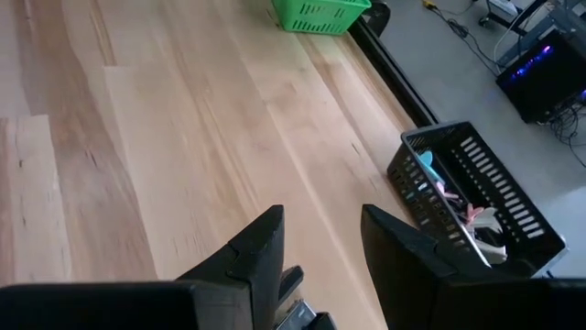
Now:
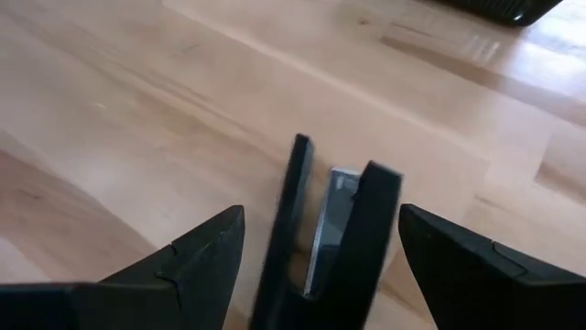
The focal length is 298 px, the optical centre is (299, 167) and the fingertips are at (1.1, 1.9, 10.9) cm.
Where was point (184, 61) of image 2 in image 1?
[256, 154]
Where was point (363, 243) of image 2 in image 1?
out of view
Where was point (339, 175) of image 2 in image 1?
[303, 307]
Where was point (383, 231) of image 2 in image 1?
out of view
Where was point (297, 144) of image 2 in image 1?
[292, 273]
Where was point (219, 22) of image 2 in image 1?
[292, 146]
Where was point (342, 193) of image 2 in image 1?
[300, 321]
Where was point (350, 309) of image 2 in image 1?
out of view
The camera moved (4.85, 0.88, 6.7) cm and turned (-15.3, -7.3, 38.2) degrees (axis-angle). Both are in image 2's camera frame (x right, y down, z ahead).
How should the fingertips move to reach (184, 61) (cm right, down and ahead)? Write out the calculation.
Same point in image 1: (256, 154)
Lens distortion: small
Corrected for the turn = (256, 154) rotated by (15.3, 7.3, -38.2) degrees = (266, 96)
Disparity in x = 266 − 184 = 82 px
Pixels from centre = 266 − 299 = -33 px
Depth = (focal length × move right − pixels from centre × move ahead) / disparity = (298 × 4.85 − (-33) × 6.7) / 82 = (1445.3 − (-221.1)) / 82 = 1666.4 / 82 = 20.3 cm
Right of the camera = (x − centre x) × depth / focal length = (184 − 299) × 20.3 / 298 = -7.8 cm
Down from the camera = (y − centre y) × depth / focal length = (61 − 167) × 20.3 / 298 = -7.2 cm
Offset = (right, down, depth) − fingertips = (-7.8, -7.2, 20.3) − (1.1, 1.9, 10.9) = (-8.9, -9.1, 9.4) cm
Between the fingers? no
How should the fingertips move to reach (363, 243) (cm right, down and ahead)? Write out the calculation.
Same point in image 1: out of view, so can't triangulate
Depth ≈ 12.4 cm
Right of the camera = (x − centre x) × depth / focal length = (363 − 299) × 12.4 / 298 = 2.7 cm
Down from the camera = (y − centre y) × depth / focal length = (243 − 167) × 12.4 / 298 = 3.2 cm
Offset = (right, down, depth) − fingertips = (2.7, 3.2, 12.4) − (1.1, 1.9, 10.9) = (1.6, 1.3, 1.5) cm
Between the fingers? maybe
